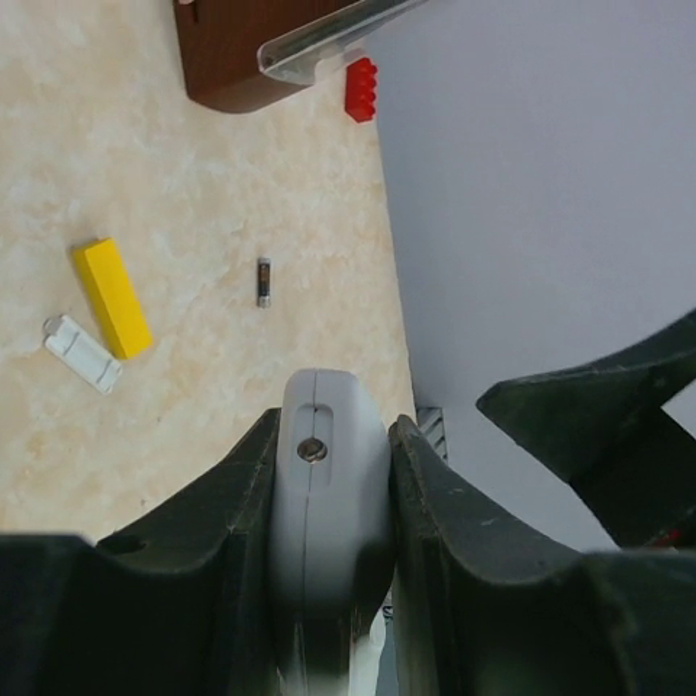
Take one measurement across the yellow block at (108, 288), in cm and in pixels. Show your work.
True span ≈ 7.7 cm
Endpoints: (91, 242), (134, 356)
Apparent span = √((134 - 91)² + (356 - 242)²) = 122 px
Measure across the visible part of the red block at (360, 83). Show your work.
True span ≈ 6.7 cm
Endpoints: (359, 122), (362, 58)
Apparent span = √((362 - 359)² + (122 - 58)²) = 64 px
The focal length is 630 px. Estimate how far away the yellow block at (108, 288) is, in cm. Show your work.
Depth = focal length × true span / apparent span = 630 × 7.7 / 122 = 39.8 cm
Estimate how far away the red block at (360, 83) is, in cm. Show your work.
Depth = focal length × true span / apparent span = 630 × 6.7 / 64 = 66.0 cm
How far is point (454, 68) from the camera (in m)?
0.739
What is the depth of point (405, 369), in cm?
80.7
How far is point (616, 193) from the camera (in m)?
0.695
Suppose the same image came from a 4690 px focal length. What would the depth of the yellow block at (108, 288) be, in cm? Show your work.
Depth = focal length × true span / apparent span = 4690 × 7.7 / 122 = 296.0 cm
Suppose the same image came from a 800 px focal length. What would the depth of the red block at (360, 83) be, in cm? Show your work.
Depth = focal length × true span / apparent span = 800 × 6.7 / 64 = 83.8 cm
